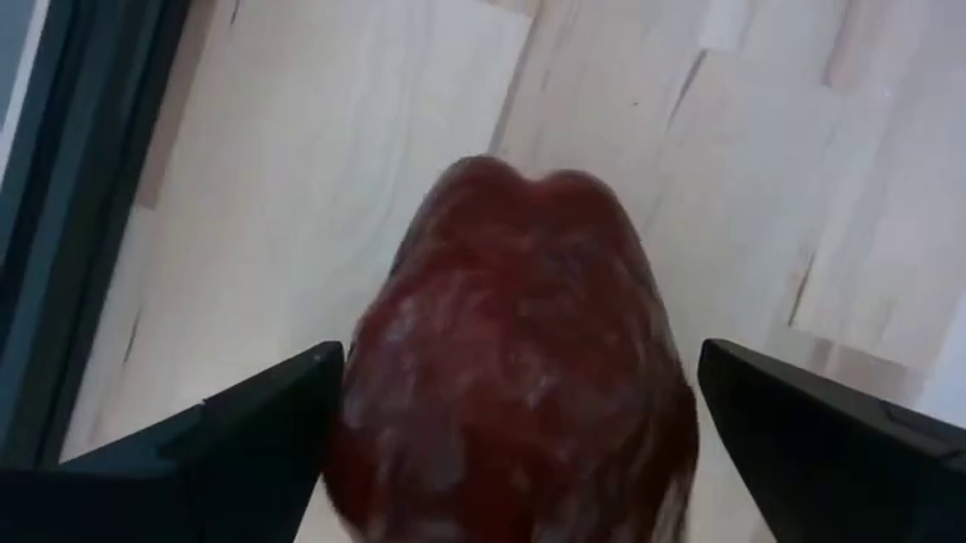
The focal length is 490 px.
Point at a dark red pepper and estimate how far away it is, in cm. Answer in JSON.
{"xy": [513, 362], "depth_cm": 7.2}
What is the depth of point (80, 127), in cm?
12.2
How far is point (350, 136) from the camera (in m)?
0.134
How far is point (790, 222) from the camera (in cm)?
12.8
